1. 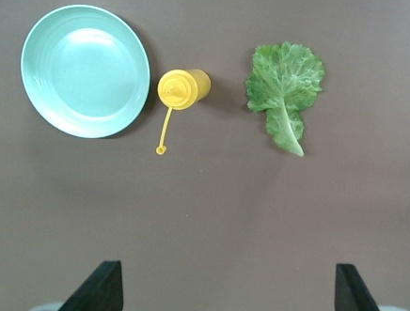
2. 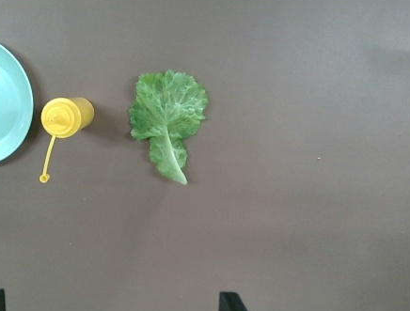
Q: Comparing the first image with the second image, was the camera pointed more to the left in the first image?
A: yes
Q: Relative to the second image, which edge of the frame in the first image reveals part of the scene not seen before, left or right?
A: left
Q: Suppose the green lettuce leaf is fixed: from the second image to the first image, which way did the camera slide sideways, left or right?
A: left
